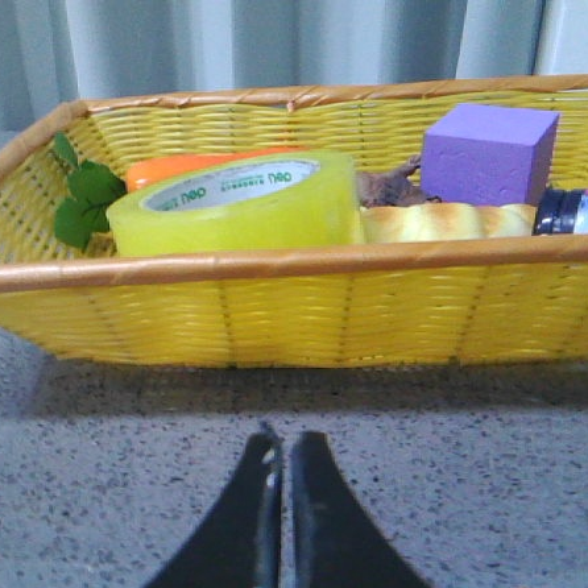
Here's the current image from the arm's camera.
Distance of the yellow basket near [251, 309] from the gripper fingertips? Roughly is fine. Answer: 12 centimetres
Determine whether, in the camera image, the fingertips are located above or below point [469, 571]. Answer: above
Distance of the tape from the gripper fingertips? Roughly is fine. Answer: 15 centimetres
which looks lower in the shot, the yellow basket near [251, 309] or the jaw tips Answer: the jaw tips
